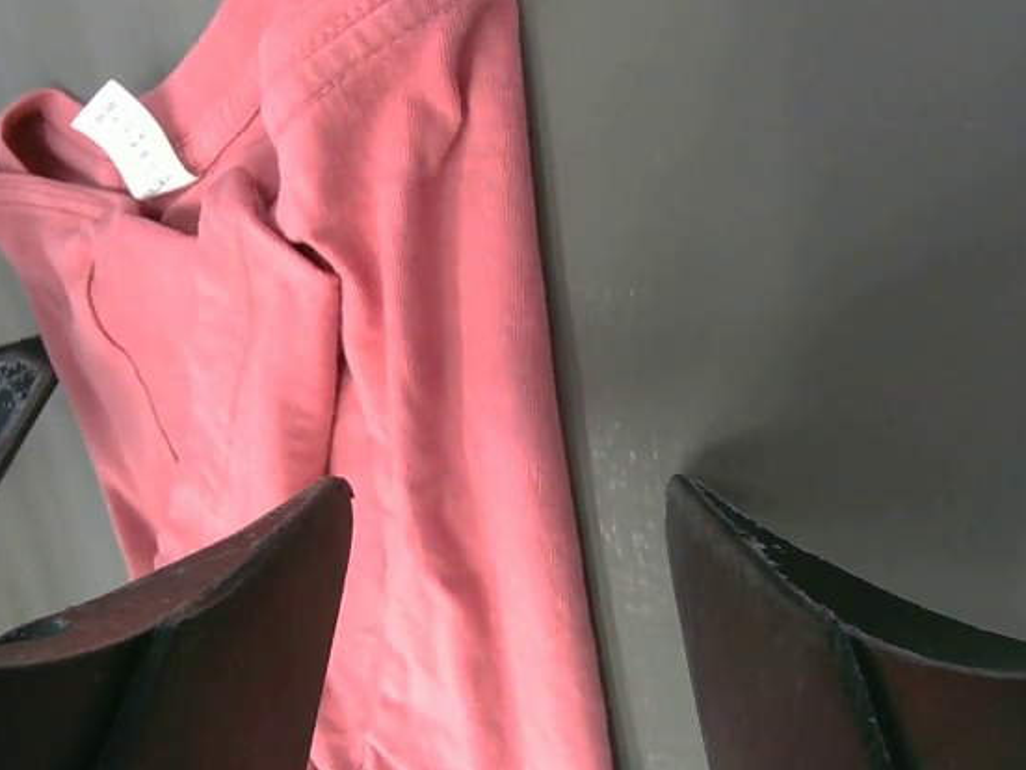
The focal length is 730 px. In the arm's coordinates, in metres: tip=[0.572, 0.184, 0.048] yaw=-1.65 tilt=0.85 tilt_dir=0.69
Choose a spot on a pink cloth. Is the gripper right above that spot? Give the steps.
Pink cloth: pixel (268, 328)
Where the gripper would land: (555, 464)
Error right in the image ≈ -0.079 m
Error up in the image ≈ 0.023 m
Image right, in the arm's axes = (cos(yaw), sin(yaw)) = (cos(-1.65), sin(-1.65)) = (-0.079, -0.997)
Image up, in the arm's axes = (-sin(yaw), cos(yaw)) = (0.997, -0.079)
Move = error right · image right + error up · image up = -0.079 · (-0.079, -0.997) + 0.023 · (0.997, -0.079) = (0.029, 0.077) m
New position = tip + move = (0.572, 0.184) + (0.029, 0.077) = (0.601, 0.261) m
Length of the move = √(0.029² + 0.077²) = 0.082 m
Lined up (within 0.02 m)? 0.082 ≥ 0.02, so no
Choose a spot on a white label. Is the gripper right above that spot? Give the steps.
White label: pixel (114, 119)
Where the gripper would land: (555, 464)
Error right in the image ≈ -0.154 m
Error up in the image ≈ 0.076 m
Image right, in the arm's axes = (cos(yaw), sin(yaw)) = (cos(-1.65), sin(-1.65)) = (-0.079, -0.997)
Image up, in the arm's axes = (-sin(yaw), cos(yaw)) = (0.997, -0.079)
Move = error right · image right + error up · image up = -0.154 · (-0.079, -0.997) + 0.076 · (0.997, -0.079) = (0.088, 0.148) m
New position = tip + move = (0.572, 0.184) + (0.088, 0.148) = (0.660, 0.332) m
Length of the move = √(0.088² + 0.148²) = 0.172 m
Lined up (within 0.02 m)? 0.172 ≥ 0.02, so no
